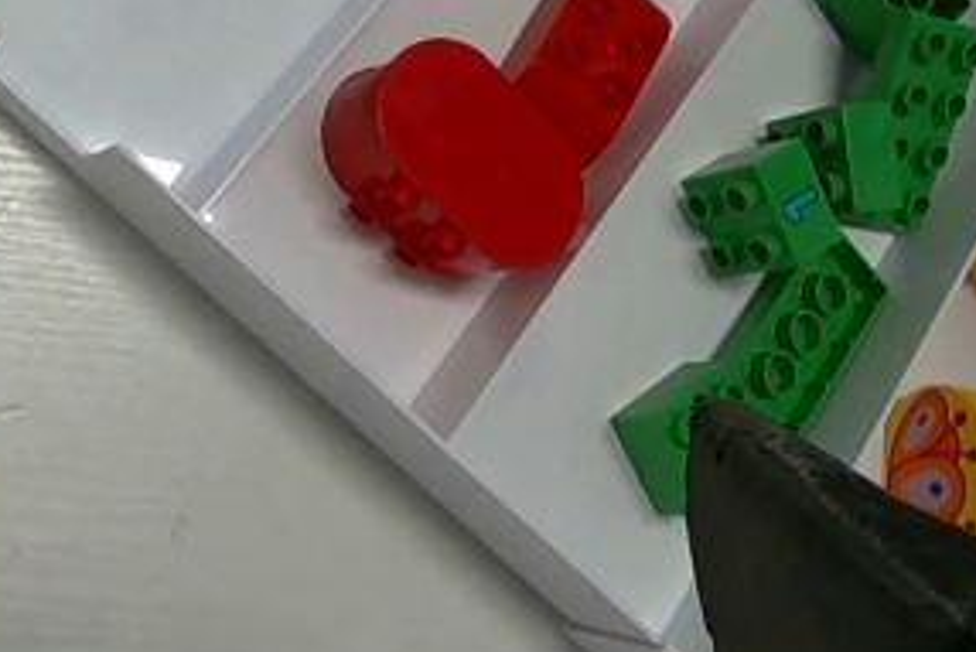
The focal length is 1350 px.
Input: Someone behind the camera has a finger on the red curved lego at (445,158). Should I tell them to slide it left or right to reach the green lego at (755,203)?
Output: right
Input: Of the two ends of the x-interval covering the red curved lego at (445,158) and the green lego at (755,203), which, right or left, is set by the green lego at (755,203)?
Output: right
